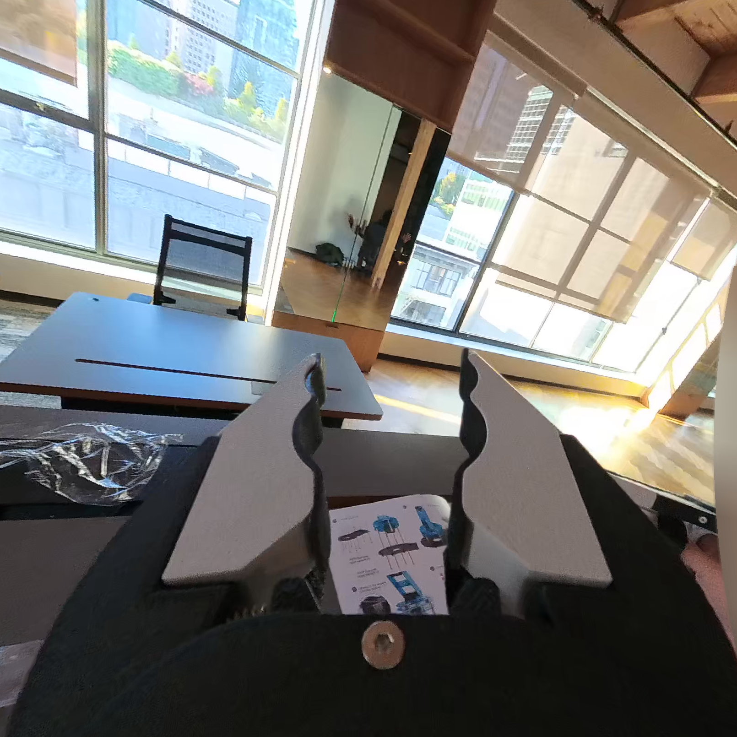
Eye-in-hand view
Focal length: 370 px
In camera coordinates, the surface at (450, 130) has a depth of 2.67 m.
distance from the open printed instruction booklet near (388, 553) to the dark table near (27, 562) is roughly 0.33 m
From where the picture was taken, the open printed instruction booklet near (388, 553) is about 0.42 m away.
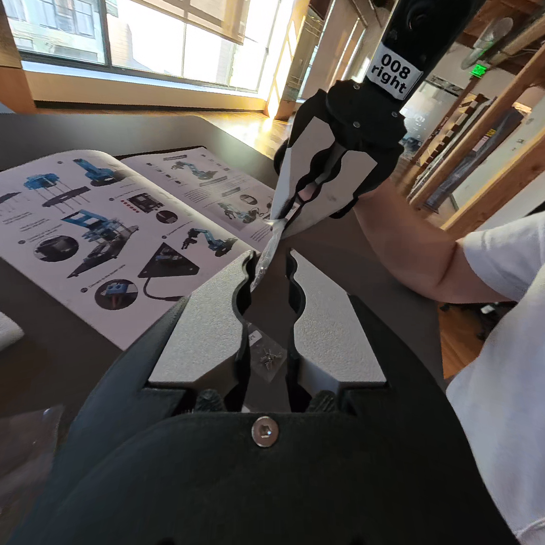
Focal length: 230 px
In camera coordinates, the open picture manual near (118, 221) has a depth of 0.27 m.
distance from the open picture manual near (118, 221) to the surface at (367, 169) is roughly 0.27 m
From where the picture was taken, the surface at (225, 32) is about 3.89 m away.
